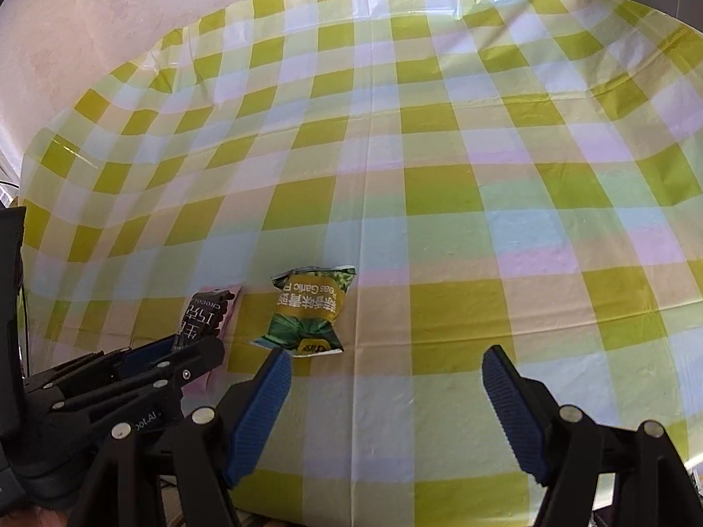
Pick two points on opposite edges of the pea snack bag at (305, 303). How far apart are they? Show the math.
Physical size ≈ 5.0 cm
Edges: (297, 356), (312, 267)
Apparent size = √((312 − 297)² + (356 − 267)²) = 90 px
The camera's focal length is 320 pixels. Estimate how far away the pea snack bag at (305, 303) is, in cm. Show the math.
Depth = focal length × physical size ÷ apparent size = 320 × 5.0 ÷ 90 = 17.8 cm
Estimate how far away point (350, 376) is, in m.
0.161
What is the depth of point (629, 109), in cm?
22.2
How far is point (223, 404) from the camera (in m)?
0.077
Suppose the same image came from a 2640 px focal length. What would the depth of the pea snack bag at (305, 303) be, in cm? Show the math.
Depth = focal length × physical size ÷ apparent size = 2640 × 5.0 ÷ 90 = 146.7 cm
